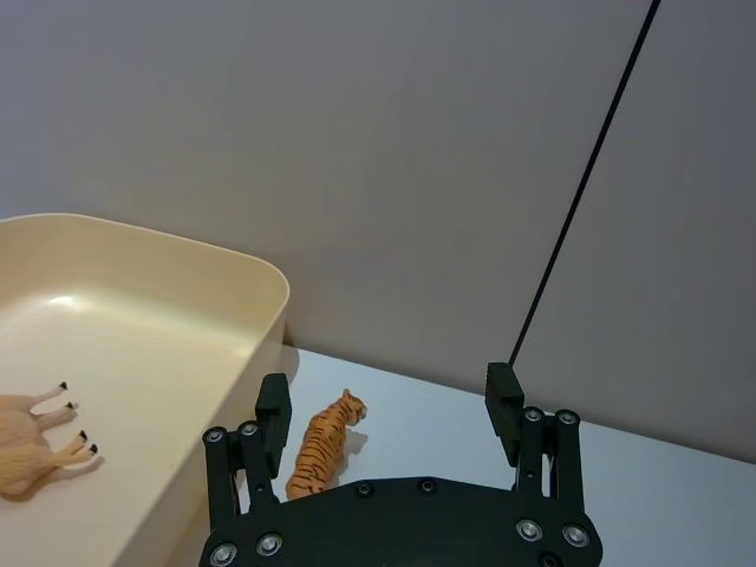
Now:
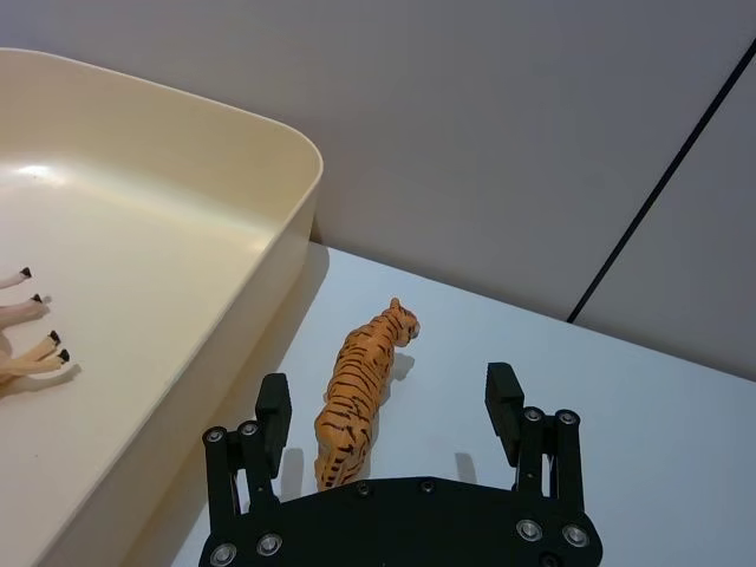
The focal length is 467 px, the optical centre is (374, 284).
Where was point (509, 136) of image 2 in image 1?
[424, 263]
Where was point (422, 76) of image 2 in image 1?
[357, 225]
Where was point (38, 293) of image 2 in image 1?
[70, 401]
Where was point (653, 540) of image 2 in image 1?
out of view
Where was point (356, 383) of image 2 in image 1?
[315, 454]
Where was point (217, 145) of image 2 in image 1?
[210, 276]
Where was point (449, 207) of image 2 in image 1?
[389, 313]
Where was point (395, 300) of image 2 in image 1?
[346, 390]
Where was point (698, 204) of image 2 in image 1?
[564, 304]
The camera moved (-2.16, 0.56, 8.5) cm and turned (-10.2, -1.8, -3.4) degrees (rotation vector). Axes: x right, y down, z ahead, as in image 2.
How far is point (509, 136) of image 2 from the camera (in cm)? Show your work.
In image 1: (424, 263)
Lens distortion: small
Without the rotation = (424, 263) rotated by (10.2, 1.8, 3.4) degrees = (444, 181)
Parallax in x = 444 - 509 = -65 px
Pixels from centre = 444 - 374 = 70 px
Depth = (focal length × move right - pixels from centre × move ahead) / parallax = (467 × (-2.16) - 70 × 8.5) / (-65) = (-1008.72 - 595) / (-65) = -1603.72 / (-65) = 24.7 cm
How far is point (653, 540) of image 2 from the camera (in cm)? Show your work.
In image 1: out of view, so can't triangulate
Depth by eye ≈ 21.9 cm
